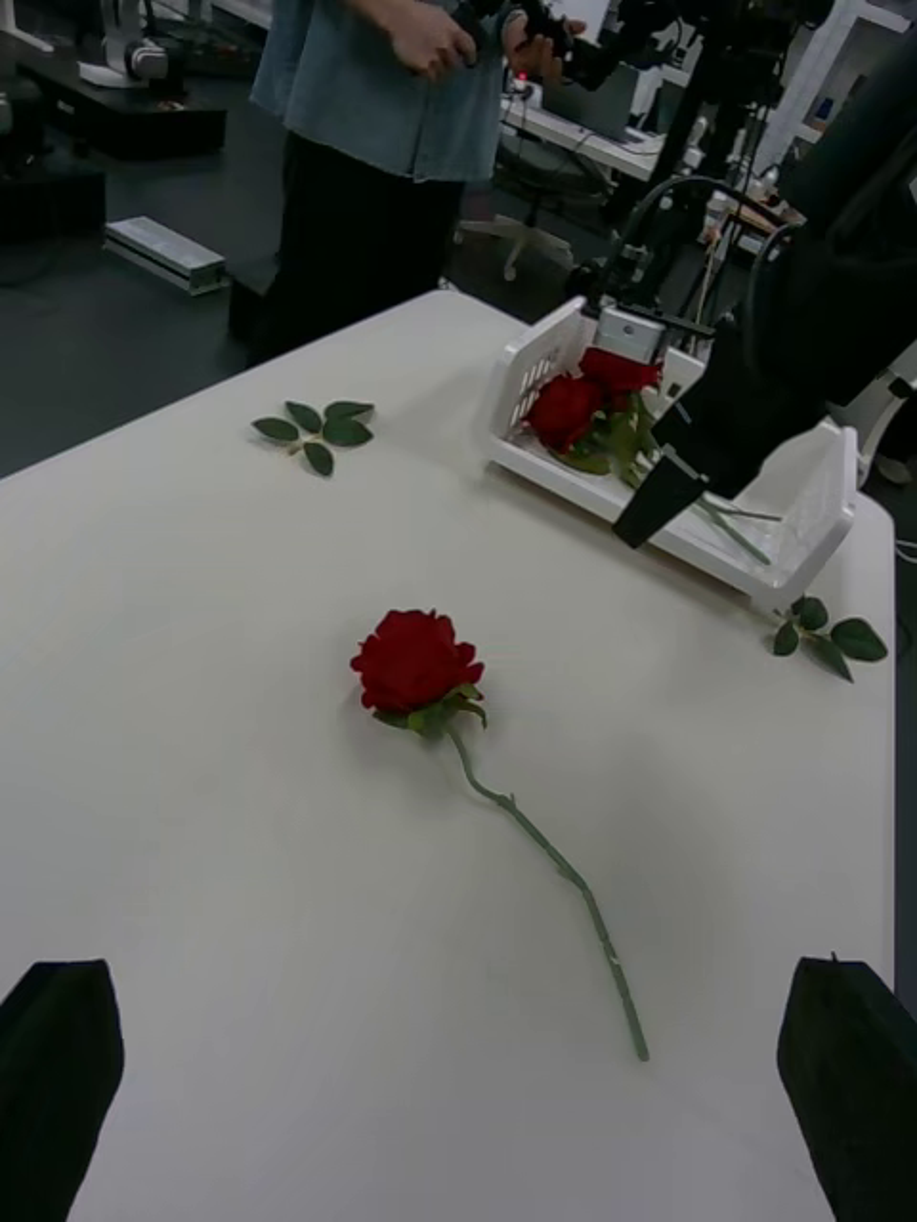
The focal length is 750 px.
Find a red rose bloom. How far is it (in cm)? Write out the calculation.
Position in the image: (564, 409)
Endpoints: (544, 443), (583, 378)
Apparent span = √((583 − 544)² + (443 − 378)²) = 76 px
Real span ≈ 8.0 cm
Distance = focal length × real span ÷ apparent span = 750 × 8.0 ÷ 76 = 78.9 cm
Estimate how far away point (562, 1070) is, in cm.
38.5
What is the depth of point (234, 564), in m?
0.581
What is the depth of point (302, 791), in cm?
45.8
